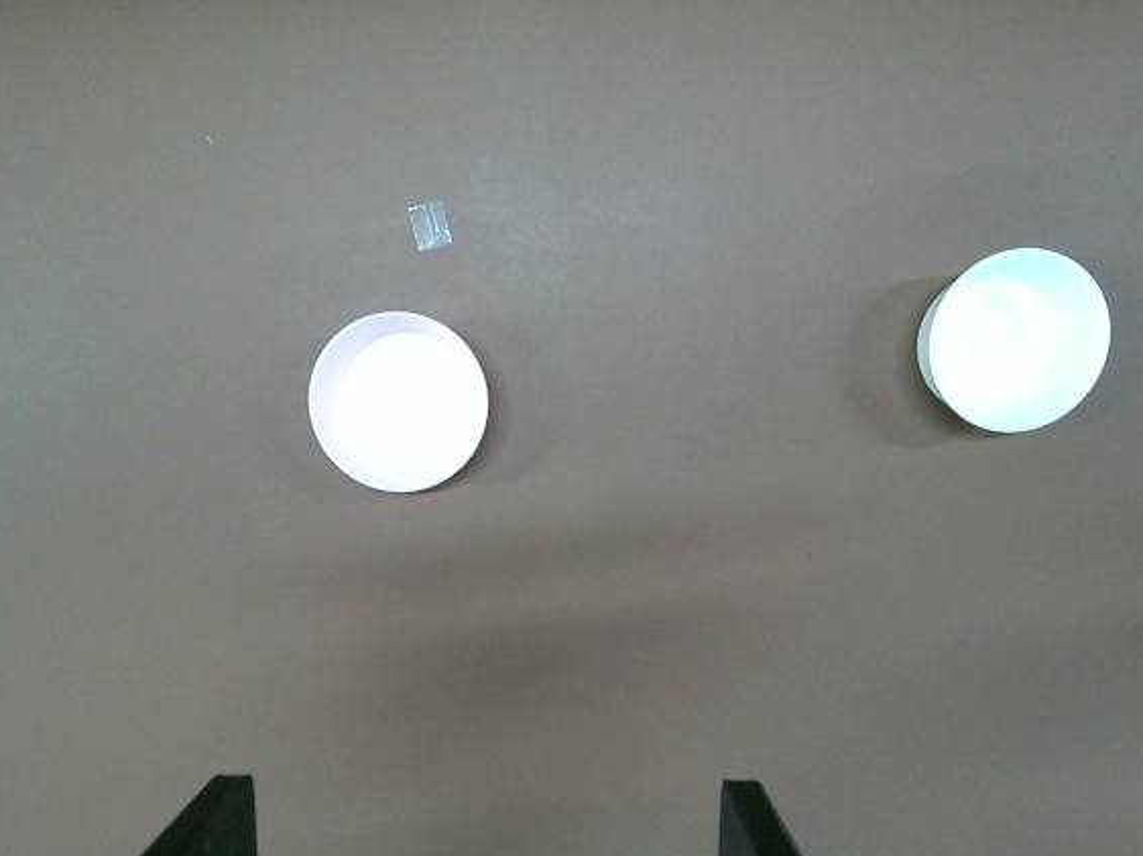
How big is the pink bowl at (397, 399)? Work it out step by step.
True size ≈ 12.6 cm
Opposite edges: (398, 312), (398, 493)
Apparent size = 493 - 312 = 181 px
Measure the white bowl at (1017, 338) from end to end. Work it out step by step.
True size ≈ 11.5 cm
Opposite edges: (955, 278), (1081, 403)
Apparent size = sqrt((1081 - 955)^2 + (403 - 278)^2) = 177 px
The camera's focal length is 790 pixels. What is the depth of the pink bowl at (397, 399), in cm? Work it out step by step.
Depth = focal length * true size / apparent size = 790 * 12.6 / 181 = 55.0 cm
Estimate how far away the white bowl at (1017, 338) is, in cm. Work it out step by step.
Depth = focal length * true size / apparent size = 790 * 11.5 / 177 = 51.3 cm
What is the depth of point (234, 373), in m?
0.562
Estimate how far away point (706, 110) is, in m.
0.521
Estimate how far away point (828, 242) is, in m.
0.537
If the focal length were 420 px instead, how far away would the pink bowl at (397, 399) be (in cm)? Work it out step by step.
Depth = focal length * true size / apparent size = 420 * 12.6 / 181 = 29.2 cm
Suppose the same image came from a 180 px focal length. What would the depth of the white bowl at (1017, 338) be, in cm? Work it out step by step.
Depth = focal length * true size / apparent size = 180 * 11.5 / 177 = 11.7 cm
